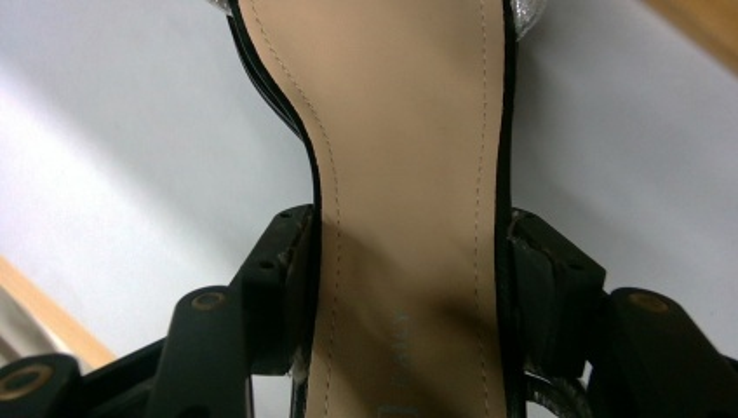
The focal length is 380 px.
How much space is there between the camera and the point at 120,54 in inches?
5.92

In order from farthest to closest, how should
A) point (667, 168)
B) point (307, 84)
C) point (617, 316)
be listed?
point (667, 168)
point (307, 84)
point (617, 316)

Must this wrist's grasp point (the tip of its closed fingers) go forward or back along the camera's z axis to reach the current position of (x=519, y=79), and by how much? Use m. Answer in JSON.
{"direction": "forward", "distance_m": 0.021}

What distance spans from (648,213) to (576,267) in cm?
9.0

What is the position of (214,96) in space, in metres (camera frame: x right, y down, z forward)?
(-0.060, -0.044, 0.148)

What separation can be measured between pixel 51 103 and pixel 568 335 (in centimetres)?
20.2

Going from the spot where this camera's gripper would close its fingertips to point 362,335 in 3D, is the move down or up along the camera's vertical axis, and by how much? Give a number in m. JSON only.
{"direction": "down", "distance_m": 0.020}

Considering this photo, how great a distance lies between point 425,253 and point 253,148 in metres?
0.094

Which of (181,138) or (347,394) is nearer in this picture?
(347,394)

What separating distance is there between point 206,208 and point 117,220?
4.1cm

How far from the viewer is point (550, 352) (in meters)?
0.070

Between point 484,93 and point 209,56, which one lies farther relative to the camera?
point 209,56

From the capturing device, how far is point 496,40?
8.2 cm

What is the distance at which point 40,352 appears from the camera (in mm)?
172

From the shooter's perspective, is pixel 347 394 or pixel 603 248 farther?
pixel 603 248

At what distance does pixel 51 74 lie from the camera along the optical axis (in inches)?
6.10

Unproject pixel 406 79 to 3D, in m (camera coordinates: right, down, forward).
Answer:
(0.008, -0.028, 0.083)

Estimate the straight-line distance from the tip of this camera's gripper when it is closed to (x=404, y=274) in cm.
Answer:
3.2

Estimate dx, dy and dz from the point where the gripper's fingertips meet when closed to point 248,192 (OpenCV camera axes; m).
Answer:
(-0.057, -0.013, 0.038)

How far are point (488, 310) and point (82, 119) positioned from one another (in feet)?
0.567

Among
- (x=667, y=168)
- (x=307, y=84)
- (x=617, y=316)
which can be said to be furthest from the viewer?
(x=667, y=168)

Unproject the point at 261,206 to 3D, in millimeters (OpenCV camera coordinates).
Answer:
(-42, -1, 151)

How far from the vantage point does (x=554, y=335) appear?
69mm

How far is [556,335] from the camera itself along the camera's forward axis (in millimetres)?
69

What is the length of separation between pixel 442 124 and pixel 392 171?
1.5 cm

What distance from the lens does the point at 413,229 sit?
0.270ft

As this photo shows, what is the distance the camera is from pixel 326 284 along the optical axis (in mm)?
83
